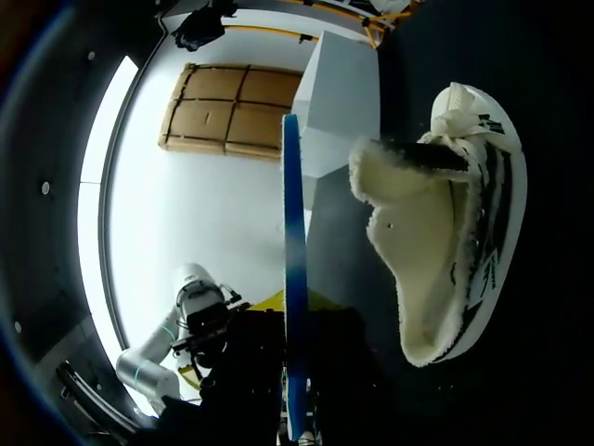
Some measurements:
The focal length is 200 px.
**Question:** Please tell me the depth of point (140, 249) as seen from the camera.
**Answer:** roughly 1.28 m

**Question:** depth from camera for point (211, 190)
**Answer:** roughly 1.37 m

**Question:** How far is point (184, 302) from where the picture was taken?
**Answer:** roughly 0.27 m

**Question:** Do you think point (267, 264) or point (410, 283) is closer to the camera?
**Answer:** point (410, 283)

**Question:** Tell me the distance between point (184, 302) and point (410, 283).
**Answer:** roughly 0.33 m

